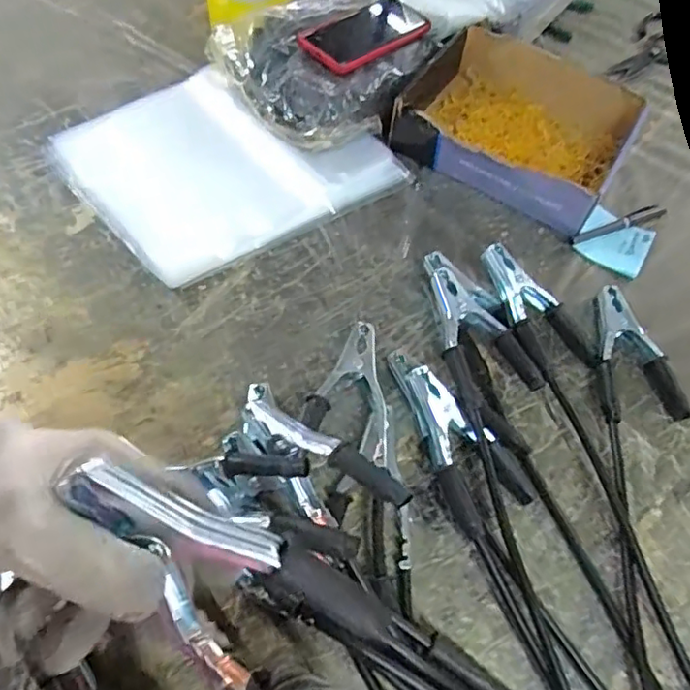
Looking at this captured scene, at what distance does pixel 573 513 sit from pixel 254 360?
32.2 cm

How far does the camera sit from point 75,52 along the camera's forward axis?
0.755m

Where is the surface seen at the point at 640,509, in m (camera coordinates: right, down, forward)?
(0.262, 0.146, 0.521)

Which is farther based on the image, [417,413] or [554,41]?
[554,41]

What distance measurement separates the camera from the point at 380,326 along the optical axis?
590 mm

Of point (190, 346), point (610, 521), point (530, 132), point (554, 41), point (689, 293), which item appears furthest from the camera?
point (554, 41)

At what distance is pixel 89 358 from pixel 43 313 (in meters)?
0.072

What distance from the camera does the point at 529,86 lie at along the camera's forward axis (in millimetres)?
738

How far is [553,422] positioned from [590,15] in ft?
2.121

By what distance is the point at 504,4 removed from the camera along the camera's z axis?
807 millimetres

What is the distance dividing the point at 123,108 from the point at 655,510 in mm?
723

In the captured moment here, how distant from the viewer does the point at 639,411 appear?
1.846 ft

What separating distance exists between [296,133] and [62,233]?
277 millimetres

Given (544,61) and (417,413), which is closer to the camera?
(417,413)

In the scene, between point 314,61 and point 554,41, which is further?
point 554,41

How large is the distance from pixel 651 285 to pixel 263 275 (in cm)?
41.8

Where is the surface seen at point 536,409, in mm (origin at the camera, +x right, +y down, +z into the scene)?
(183, 61, 561)

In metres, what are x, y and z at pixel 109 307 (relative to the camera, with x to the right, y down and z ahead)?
(-0.236, -0.037, 0.589)

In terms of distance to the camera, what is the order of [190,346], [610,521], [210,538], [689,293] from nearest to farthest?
[210,538], [610,521], [190,346], [689,293]

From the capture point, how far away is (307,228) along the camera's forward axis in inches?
25.32

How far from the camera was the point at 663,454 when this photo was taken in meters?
0.545

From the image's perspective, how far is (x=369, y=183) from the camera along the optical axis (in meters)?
0.679

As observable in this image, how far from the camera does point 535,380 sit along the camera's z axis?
0.540 meters
